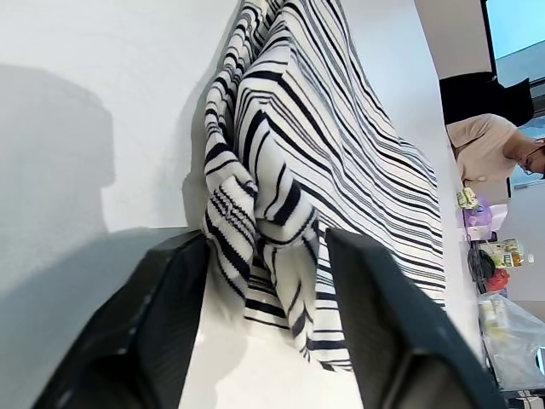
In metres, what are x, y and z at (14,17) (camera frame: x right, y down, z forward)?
(-0.070, -0.055, 0.066)

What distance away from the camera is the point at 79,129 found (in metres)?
0.076

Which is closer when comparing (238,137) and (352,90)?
(238,137)

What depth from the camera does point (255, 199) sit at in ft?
0.294

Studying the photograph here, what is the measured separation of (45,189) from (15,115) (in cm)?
2.0

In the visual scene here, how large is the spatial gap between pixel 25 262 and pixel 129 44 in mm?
77

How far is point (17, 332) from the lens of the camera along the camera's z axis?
0.061 meters

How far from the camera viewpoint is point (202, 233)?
89 mm

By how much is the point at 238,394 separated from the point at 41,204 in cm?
9.0

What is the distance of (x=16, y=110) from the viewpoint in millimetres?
66

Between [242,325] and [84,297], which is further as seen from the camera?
[242,325]

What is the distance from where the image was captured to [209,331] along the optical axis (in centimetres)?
9.2

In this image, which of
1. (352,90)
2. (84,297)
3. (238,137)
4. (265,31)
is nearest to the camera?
(84,297)

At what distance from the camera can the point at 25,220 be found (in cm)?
6.5

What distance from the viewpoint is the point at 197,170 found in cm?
9.7

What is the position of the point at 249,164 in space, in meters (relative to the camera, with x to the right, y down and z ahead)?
(-0.008, -0.020, 0.094)

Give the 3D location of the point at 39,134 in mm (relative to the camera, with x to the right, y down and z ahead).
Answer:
(-62, -23, 69)

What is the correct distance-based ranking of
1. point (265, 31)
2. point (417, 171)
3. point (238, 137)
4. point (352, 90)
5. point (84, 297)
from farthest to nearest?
point (417, 171)
point (352, 90)
point (265, 31)
point (238, 137)
point (84, 297)

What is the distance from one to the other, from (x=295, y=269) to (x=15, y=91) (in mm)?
97

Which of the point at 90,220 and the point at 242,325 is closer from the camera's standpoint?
the point at 90,220

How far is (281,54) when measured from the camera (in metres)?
0.125

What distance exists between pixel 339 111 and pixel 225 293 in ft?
0.490
